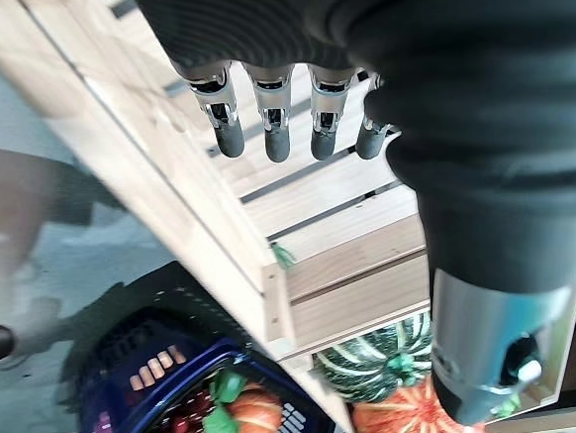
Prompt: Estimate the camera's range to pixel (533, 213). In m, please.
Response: 0.051

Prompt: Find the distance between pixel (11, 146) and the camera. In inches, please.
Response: 22.5

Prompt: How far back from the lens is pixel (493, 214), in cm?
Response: 5.4

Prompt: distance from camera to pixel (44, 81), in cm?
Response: 17.2

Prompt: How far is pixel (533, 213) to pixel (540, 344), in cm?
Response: 3.3

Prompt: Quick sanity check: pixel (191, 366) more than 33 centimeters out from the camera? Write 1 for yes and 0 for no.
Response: 1

